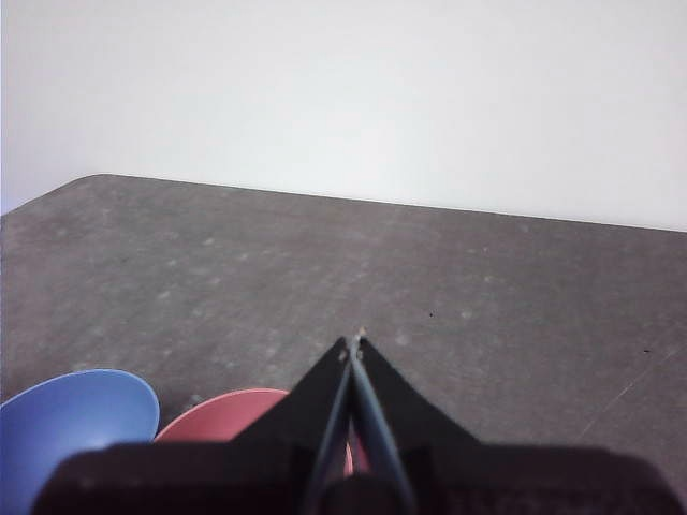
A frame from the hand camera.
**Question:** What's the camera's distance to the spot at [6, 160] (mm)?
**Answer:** That's 1076 mm.

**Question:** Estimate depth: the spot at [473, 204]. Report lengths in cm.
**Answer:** Around 79.7 cm.

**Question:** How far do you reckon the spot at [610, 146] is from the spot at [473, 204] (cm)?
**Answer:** The distance is about 20.9 cm.

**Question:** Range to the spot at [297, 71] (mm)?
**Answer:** 776 mm, roughly.

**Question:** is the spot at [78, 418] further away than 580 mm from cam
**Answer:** no

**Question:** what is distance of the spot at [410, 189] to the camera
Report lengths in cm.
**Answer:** Maybe 81.9 cm.

